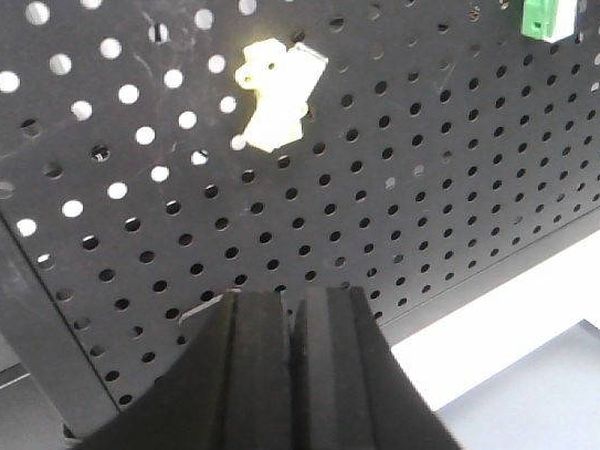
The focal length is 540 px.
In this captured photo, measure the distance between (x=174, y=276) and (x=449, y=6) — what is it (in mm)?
158

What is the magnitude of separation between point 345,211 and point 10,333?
0.143m

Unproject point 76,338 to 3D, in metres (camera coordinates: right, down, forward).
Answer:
(-0.088, 0.045, 0.218)

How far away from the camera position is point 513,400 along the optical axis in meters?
1.208

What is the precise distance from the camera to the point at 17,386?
0.257 m

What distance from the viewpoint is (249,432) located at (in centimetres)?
7.3

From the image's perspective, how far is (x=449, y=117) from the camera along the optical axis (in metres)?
0.248

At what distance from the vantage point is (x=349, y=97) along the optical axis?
8.73 inches

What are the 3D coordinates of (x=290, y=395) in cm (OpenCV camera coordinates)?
(-0.1, 2.5, 8.1)

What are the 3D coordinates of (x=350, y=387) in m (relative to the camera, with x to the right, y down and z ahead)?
(0.007, 0.023, 0.080)

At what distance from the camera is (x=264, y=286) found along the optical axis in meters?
0.251

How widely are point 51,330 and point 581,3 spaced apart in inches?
10.70

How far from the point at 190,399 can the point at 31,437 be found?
9.63 inches

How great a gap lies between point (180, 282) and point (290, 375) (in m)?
0.151

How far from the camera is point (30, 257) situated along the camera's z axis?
193 millimetres

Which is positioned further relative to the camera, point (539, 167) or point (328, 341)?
point (539, 167)

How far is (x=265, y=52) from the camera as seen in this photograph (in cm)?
19.1

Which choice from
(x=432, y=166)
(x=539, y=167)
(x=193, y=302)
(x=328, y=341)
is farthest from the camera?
(x=539, y=167)

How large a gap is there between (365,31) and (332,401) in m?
0.165

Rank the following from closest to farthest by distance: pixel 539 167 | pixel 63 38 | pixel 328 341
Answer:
pixel 328 341 < pixel 63 38 < pixel 539 167

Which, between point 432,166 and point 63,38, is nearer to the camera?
point 63,38

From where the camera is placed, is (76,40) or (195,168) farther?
(195,168)

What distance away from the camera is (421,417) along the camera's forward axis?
7.5 cm
